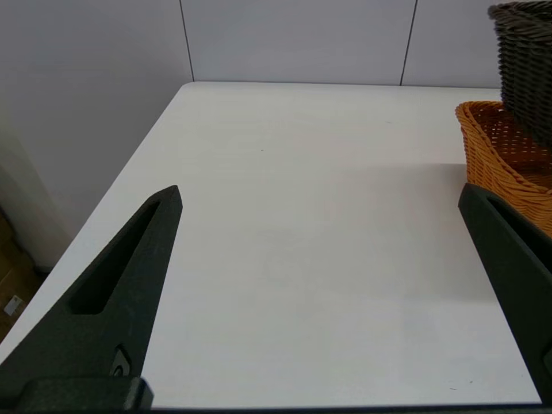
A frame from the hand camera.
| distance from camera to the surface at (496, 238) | 9.6 centimetres |
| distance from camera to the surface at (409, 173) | 48.0 centimetres |
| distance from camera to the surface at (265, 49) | 66.0 centimetres |
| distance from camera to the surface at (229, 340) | 30.6 centimetres |
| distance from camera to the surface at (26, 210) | 95.0 centimetres |
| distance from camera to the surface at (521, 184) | 31.7 centimetres |
